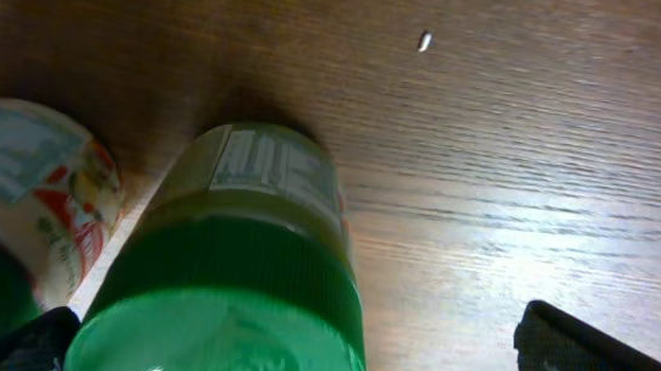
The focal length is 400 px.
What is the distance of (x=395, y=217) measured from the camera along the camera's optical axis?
169 mm

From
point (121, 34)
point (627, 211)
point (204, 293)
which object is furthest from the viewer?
point (627, 211)

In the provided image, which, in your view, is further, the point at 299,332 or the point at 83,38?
the point at 83,38

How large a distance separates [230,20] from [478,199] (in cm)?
11.7

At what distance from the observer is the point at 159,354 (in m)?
0.08

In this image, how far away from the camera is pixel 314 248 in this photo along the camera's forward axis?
93 mm

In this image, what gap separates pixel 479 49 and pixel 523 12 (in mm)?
17

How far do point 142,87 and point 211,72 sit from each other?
0.03 m

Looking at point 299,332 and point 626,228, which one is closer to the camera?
point 299,332

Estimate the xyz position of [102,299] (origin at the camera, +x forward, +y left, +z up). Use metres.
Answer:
(0.076, 0.045, -0.022)

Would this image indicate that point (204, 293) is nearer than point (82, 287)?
Yes

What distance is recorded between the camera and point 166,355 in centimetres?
7.7

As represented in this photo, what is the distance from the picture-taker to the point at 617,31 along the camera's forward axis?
13.3cm

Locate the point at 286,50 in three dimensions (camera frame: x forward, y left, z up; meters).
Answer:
(0.132, 0.015, 0.045)

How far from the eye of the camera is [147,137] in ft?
0.48

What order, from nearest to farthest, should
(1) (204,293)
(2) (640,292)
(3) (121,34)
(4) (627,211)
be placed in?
1. (1) (204,293)
2. (3) (121,34)
3. (4) (627,211)
4. (2) (640,292)

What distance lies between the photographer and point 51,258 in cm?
10.9

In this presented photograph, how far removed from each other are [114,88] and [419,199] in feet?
0.40

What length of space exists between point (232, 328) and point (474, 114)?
0.11 m

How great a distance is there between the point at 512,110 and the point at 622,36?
0.04 meters

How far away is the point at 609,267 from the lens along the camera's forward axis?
18.7 cm

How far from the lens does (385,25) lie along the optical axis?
12.9cm

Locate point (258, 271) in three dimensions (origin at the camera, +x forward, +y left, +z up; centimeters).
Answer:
(7.8, 1.4, -1.7)
